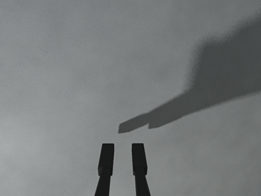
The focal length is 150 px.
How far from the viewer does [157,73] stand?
0.12 m

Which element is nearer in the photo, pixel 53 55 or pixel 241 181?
pixel 53 55

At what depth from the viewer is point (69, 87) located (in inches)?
4.32

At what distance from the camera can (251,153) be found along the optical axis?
0.17 m

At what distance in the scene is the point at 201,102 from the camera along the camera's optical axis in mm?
137

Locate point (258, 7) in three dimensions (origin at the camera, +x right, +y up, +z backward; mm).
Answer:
(105, 74, -127)

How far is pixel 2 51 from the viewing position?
0.10 meters

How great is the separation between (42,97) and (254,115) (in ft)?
0.63

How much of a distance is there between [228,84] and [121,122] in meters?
0.10

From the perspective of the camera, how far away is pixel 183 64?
4.90 inches

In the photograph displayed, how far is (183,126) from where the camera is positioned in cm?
13.8

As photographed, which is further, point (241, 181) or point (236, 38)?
point (241, 181)

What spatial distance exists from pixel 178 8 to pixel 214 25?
34 millimetres

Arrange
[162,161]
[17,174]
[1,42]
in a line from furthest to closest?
[162,161] > [17,174] > [1,42]

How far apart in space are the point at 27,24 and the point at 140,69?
7.8cm

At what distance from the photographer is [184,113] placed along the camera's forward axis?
13.5 cm

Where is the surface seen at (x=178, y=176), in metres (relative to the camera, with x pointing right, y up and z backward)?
(0.046, -0.076, -0.150)
